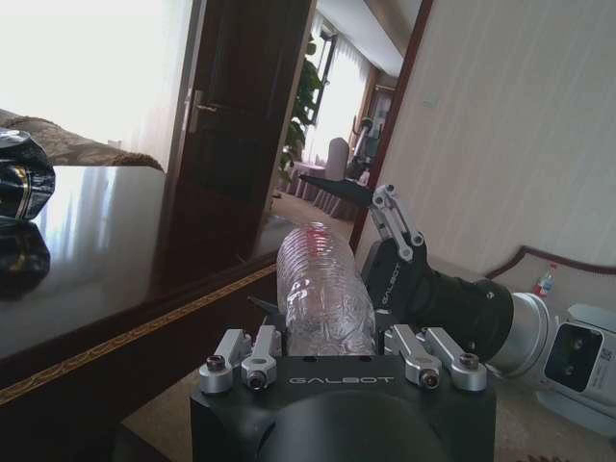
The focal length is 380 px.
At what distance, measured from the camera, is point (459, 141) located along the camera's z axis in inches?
83.41

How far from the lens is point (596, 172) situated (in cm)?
187.0

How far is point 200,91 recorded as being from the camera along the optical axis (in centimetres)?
205.6

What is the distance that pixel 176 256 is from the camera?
0.465 m

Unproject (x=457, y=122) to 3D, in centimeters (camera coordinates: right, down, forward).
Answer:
(84.2, -62.9, 210.8)

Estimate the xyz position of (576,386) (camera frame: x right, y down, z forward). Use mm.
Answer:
(194, 109, 269)

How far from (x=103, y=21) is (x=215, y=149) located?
0.936 metres

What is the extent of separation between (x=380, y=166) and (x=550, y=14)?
3.655 feet

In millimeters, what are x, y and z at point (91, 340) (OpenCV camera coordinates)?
(-180, 88, 314)

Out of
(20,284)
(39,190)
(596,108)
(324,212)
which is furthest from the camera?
(324,212)

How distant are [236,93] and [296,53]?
604 millimetres

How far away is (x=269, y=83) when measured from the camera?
2441mm

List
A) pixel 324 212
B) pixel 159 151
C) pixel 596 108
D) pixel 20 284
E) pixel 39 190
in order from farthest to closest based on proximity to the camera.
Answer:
pixel 324 212, pixel 159 151, pixel 596 108, pixel 39 190, pixel 20 284

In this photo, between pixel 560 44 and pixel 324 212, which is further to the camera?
pixel 324 212

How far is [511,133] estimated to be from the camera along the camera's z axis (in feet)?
6.563

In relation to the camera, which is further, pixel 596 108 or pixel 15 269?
pixel 596 108

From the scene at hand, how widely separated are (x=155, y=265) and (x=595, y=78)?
224.1cm

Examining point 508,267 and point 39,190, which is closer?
point 39,190

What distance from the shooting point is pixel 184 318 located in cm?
41.4

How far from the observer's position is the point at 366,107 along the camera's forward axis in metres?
5.158

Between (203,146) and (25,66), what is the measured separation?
0.962m

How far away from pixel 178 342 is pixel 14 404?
0.156 meters

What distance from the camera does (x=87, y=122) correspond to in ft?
7.507
